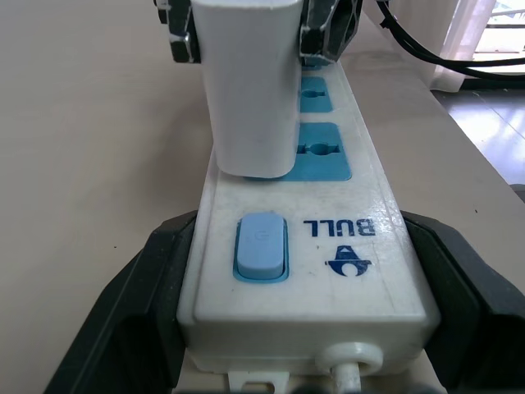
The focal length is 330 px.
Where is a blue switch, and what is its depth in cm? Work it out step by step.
Position in the image: (261, 245)
Opposite edges: (235, 245), (285, 247)
Apparent size = sqrt((285 - 235)^2 + (247 - 245)^2) = 50 px
Actual size ≈ 1.2 cm
Distance from the camera = focal length * actual size / apparent size = 330 * 1.2 / 50 = 7.9 cm
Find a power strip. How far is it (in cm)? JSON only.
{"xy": [328, 271], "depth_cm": 7.7}
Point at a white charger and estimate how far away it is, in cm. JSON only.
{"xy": [249, 89], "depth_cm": 7.6}
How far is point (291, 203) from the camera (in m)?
0.093
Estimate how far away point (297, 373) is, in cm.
8.6
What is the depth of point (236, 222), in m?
0.088
